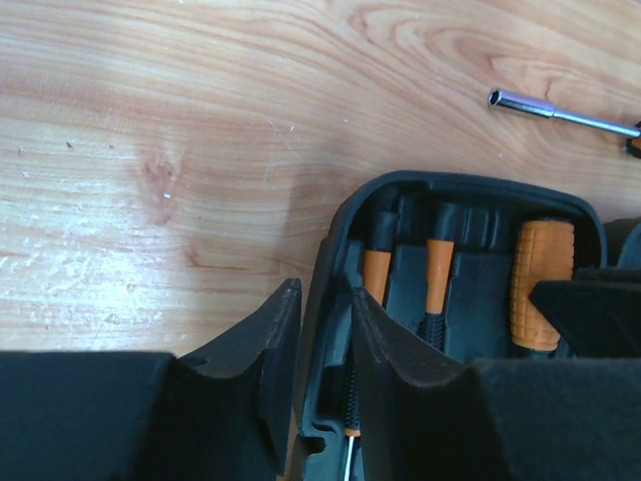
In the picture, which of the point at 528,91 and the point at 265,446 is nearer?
the point at 265,446

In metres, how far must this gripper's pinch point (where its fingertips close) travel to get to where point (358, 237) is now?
0.025

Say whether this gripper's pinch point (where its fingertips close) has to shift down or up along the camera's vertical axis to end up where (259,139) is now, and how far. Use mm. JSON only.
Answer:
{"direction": "up", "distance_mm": 62}

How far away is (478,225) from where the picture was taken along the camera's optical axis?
187mm

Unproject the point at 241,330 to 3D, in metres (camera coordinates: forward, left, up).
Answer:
(0.096, 0.021, -0.021)

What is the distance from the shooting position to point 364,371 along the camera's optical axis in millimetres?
98

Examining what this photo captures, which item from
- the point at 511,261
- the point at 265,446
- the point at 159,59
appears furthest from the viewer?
the point at 511,261

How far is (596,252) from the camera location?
7.31 inches

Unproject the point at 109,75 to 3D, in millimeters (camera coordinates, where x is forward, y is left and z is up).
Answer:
(146, 82, 63)

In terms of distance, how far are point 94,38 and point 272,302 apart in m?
0.119

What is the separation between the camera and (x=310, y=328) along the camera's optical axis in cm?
14.8

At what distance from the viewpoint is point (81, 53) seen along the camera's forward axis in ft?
0.466

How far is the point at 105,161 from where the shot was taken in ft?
0.484

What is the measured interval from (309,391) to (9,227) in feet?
0.409

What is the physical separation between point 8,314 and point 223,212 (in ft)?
0.282

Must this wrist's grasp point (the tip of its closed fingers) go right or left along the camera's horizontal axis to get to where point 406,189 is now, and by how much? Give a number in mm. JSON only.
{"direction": "right", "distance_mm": 33}

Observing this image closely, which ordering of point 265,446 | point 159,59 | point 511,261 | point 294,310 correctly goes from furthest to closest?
point 511,261, point 159,59, point 294,310, point 265,446

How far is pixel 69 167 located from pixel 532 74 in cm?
22.4

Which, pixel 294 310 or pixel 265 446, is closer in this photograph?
pixel 265 446

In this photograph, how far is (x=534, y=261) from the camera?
182mm

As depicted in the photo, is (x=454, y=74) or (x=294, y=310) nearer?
(x=294, y=310)

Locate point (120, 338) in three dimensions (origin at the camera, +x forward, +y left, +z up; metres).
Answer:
(0.154, 0.082, -0.037)

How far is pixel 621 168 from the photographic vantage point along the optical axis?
0.766 feet

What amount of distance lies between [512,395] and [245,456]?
5.1 cm

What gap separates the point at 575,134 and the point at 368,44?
133 mm

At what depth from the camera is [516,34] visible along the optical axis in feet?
0.662

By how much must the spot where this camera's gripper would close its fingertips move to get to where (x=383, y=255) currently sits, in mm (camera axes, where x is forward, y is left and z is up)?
(8, -23, 14)
